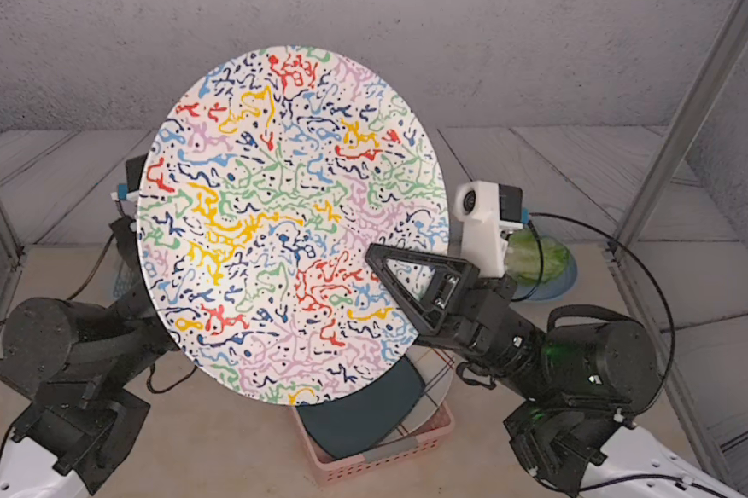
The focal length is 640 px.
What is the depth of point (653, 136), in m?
1.092
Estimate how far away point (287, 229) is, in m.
0.459
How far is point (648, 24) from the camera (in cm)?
94.1
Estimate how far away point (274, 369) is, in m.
0.459
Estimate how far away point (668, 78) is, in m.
1.016
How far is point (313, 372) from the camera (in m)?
0.474
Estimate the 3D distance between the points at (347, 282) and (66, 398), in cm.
21.9
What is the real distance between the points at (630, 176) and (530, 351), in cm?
82.2
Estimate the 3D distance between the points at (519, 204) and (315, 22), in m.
0.538
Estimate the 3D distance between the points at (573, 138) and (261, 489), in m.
0.777
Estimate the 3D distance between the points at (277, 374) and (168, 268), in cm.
11.1
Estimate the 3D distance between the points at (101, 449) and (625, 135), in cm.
100.7
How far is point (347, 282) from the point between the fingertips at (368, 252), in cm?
3.0
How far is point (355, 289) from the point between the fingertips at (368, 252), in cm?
3.1
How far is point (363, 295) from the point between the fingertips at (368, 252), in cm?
3.3
